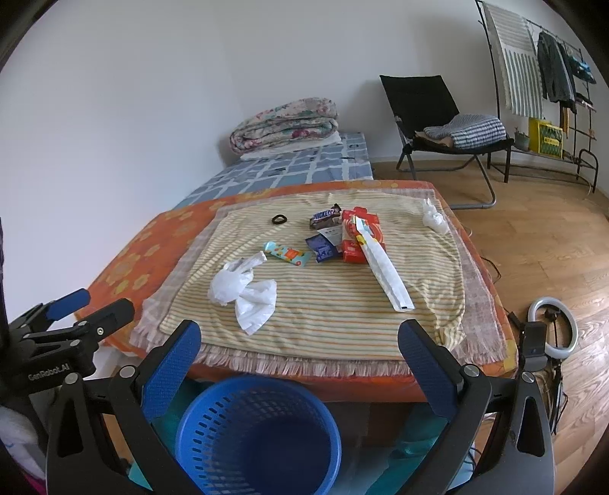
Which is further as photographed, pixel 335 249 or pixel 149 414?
pixel 335 249

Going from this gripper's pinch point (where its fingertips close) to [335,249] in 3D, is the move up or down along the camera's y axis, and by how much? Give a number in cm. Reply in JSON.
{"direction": "up", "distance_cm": 4.3}

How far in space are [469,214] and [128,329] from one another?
1379 mm

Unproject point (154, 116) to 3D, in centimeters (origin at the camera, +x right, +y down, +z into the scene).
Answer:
(-75.0, -70.7, 88.6)

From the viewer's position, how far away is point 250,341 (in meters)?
0.311

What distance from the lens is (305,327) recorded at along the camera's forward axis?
315 millimetres

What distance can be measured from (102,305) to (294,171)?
0.901m

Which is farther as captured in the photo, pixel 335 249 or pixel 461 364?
pixel 335 249

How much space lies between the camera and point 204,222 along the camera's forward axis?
707mm

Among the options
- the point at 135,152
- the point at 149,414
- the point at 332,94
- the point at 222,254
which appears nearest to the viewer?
the point at 149,414

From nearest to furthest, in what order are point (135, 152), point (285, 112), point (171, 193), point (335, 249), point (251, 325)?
1. point (251, 325)
2. point (335, 249)
3. point (135, 152)
4. point (171, 193)
5. point (285, 112)

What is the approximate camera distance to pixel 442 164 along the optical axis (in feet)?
4.910

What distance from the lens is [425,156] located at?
160.9 cm

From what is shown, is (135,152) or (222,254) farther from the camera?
(135,152)

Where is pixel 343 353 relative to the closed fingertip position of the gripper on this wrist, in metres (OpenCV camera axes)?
(0.054, 0.089, 0.141)

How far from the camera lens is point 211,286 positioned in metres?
0.342

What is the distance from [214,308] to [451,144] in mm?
1137

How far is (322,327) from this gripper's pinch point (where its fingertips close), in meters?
0.194

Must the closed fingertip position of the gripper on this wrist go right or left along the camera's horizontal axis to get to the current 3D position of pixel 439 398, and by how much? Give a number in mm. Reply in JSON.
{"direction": "right", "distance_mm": 51}

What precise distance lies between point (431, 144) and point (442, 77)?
1069mm

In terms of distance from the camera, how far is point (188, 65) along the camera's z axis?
3.395 feet

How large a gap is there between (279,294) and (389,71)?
1.858 meters

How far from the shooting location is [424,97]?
1.196 metres

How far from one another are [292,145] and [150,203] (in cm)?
90.5

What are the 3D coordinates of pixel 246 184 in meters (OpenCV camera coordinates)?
(-0.240, -0.314, 1.018)

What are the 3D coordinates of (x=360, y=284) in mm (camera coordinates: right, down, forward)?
(94, 49, 354)

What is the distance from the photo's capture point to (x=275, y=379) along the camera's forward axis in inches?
11.87
